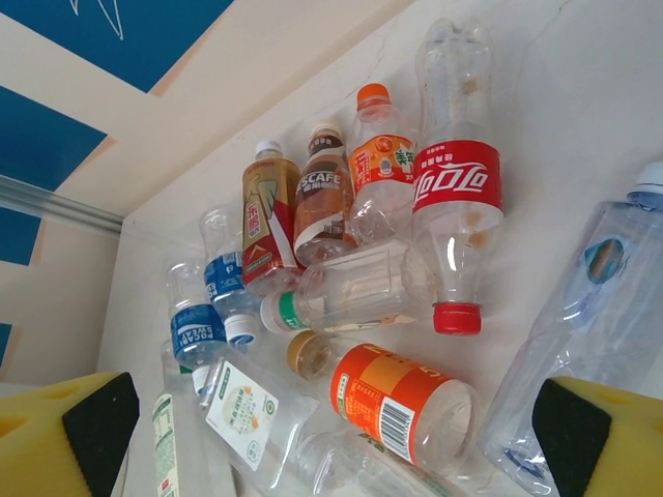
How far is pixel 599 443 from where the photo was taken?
7.4 cm

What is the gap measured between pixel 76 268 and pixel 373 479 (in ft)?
2.41

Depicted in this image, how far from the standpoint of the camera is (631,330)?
0.22 metres

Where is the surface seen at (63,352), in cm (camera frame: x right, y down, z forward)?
(-48.2, 18.9, 73.1)

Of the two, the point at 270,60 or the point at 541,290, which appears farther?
the point at 270,60

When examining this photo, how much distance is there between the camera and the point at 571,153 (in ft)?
0.91

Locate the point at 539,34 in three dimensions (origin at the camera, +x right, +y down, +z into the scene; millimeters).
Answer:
(166, -169, 319)

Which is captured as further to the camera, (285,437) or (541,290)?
(285,437)

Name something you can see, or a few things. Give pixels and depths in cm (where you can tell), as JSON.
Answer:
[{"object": "orange-label bottle", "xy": [404, 399], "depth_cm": 24.7}, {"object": "red-label cola bottle", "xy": [456, 196], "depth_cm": 26.4}, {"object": "clear blue-cap bottle", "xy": [610, 311]}]

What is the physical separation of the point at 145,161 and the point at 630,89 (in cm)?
65.7

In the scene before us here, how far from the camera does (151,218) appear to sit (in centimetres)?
74.0

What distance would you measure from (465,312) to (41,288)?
784mm

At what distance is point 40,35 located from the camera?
46.1 cm

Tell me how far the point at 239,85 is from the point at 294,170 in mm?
187

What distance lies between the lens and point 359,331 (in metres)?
0.35

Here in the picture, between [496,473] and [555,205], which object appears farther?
[555,205]

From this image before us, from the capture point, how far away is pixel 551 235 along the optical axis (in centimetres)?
27.2

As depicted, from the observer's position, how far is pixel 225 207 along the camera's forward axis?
0.47 metres
